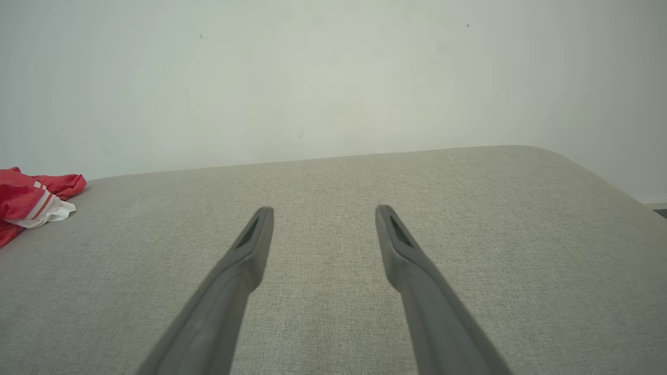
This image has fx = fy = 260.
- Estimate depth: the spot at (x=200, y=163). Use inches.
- Roughly 28.7 inches
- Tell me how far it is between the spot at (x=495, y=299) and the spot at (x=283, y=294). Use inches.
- Roughly 7.3 inches
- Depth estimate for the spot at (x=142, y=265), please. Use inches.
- Roughly 11.1 inches
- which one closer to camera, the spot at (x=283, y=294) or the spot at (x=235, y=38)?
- The spot at (x=283, y=294)
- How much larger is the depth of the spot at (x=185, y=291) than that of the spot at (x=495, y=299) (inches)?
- Roughly 1.5 inches
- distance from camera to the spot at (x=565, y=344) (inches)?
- Roughly 7.0 inches
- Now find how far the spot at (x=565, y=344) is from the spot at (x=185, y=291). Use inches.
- Roughly 12.9 inches
